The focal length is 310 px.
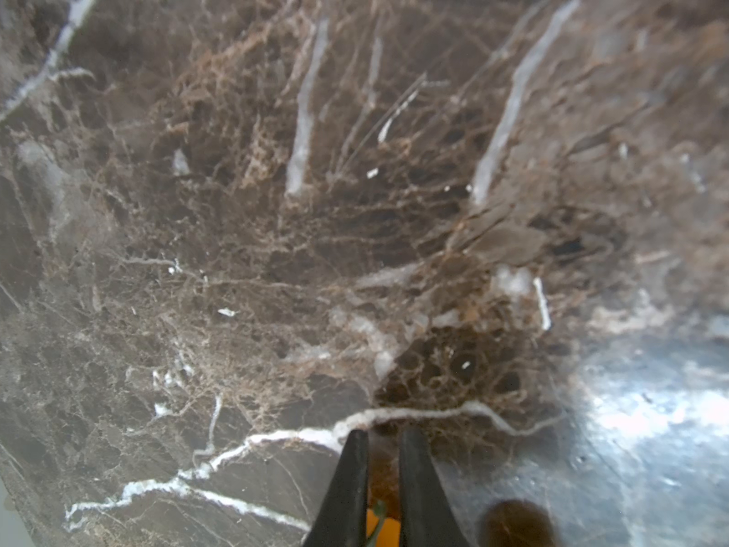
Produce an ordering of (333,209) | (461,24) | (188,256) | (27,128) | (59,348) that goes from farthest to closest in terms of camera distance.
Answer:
(59,348), (27,128), (188,256), (333,209), (461,24)

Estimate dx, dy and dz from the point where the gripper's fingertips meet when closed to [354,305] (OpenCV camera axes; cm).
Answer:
(-0.8, -4.2, 0.0)

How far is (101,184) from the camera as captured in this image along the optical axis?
0.128 metres

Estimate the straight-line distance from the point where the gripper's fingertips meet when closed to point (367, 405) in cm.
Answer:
1.3

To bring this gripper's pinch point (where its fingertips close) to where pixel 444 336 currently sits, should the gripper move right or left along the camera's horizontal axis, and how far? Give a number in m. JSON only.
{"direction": "right", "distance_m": 0.017}

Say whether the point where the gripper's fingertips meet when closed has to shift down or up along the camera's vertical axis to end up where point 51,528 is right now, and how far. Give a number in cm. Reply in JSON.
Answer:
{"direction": "down", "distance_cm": 12.4}

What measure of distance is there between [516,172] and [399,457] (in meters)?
0.082

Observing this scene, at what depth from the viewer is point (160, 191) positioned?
0.380 feet

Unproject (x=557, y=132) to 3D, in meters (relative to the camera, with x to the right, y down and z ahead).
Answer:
(0.042, -0.029, 0.064)

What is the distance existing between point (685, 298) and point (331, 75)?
0.096 metres

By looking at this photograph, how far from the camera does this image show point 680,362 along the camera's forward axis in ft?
0.209

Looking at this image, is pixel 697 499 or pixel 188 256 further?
pixel 188 256

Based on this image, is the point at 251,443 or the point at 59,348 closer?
the point at 251,443

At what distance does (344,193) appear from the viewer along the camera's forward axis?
8.7cm

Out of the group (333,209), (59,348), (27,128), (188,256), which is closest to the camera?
(333,209)

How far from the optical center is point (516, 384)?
79 mm

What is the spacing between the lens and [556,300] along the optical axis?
0.071 meters

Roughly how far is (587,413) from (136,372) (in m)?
0.179

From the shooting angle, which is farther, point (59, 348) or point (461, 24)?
point (59, 348)

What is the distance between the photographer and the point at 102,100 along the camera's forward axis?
0.117m

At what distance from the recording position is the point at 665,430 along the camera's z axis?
6.8cm

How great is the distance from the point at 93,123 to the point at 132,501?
0.605 ft

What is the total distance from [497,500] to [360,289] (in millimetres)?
72

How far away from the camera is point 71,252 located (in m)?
0.146

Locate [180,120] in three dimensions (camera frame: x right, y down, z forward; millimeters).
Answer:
(-60, -47, 105)

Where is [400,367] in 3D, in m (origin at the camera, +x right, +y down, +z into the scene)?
(0.011, 0.027, 0.092)

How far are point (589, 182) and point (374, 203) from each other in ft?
0.167
